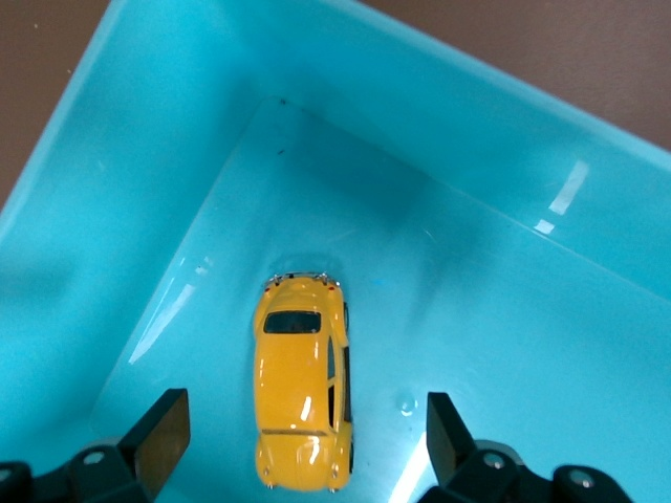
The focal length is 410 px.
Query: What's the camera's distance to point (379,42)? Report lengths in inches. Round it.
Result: 5 in.
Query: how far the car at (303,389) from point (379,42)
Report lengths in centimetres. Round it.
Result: 14 cm.
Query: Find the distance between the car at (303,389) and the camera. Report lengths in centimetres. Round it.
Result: 19 cm.
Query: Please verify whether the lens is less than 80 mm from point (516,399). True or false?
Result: False.
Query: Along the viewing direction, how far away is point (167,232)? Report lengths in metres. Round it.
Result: 0.21 m.
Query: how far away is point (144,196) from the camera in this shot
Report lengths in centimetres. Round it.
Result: 18 cm.
